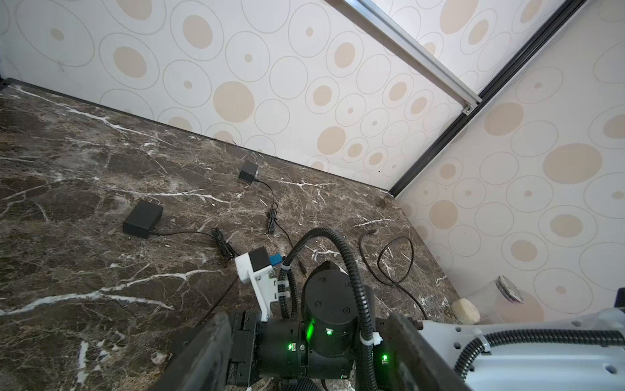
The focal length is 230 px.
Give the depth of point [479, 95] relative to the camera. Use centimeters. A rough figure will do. 81
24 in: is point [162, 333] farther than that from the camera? No
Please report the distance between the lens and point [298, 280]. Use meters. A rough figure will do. 0.45
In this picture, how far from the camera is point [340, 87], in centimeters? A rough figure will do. 66
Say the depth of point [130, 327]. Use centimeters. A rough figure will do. 28
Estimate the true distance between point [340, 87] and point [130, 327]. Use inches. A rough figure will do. 26
